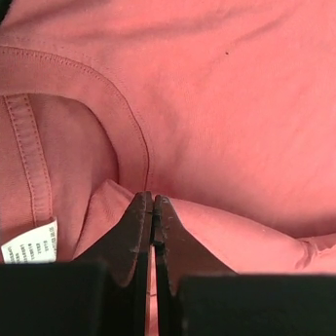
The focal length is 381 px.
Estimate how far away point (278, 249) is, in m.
0.333
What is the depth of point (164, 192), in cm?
25.5
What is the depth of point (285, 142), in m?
0.310
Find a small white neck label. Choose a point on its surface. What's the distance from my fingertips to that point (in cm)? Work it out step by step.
Where the fingertips would meet: at (154, 204), depth ≈ 14.9 cm
Small white neck label: at (29, 242), depth ≈ 20.7 cm
Forward = object depth - fingertip depth = 20.7 - 14.9 = 5.8 cm
Right of the fingertips ≈ -6.9 cm
Down from the fingertips ≈ 2.8 cm
Distance = √(forward² + right² + down²) = √(5.8² + (-6.9)² + 2.8²) = 9.4 cm
